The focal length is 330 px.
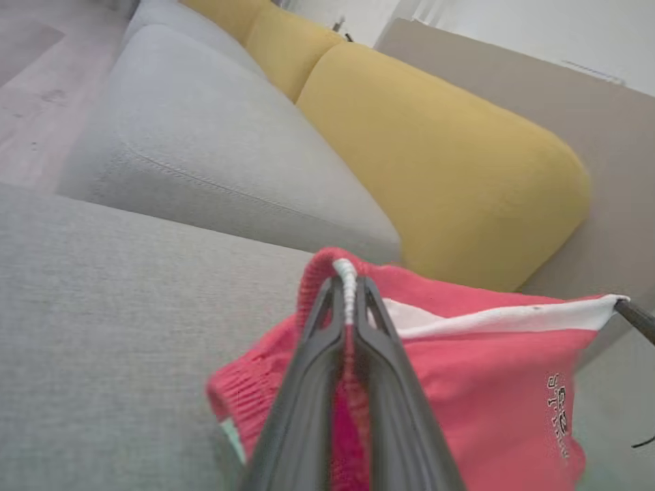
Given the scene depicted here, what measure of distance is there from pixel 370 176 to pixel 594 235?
560 millimetres

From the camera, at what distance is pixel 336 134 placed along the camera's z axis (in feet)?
3.689

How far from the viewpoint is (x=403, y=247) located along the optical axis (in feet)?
2.468

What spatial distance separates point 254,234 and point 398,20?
155.3cm

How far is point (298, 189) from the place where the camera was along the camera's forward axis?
21.65 inches

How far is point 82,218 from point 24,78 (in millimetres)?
1320

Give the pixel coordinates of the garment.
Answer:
[497,382]

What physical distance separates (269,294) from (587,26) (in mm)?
1495

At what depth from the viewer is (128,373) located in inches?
5.61

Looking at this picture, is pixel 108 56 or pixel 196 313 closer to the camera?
pixel 196 313

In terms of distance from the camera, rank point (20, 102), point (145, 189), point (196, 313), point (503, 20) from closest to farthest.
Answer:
point (196, 313) → point (145, 189) → point (20, 102) → point (503, 20)

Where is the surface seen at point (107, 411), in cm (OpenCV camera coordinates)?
(-8.4, 6.3, 12.6)

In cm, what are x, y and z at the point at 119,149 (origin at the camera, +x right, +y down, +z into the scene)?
(-24.9, -11.6, 41.3)

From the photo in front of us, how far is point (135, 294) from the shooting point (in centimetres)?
18.2

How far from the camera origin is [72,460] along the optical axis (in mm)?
108

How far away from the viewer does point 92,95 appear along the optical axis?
1265 millimetres

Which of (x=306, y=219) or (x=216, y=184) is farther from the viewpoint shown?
(x=306, y=219)

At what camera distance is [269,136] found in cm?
64.3
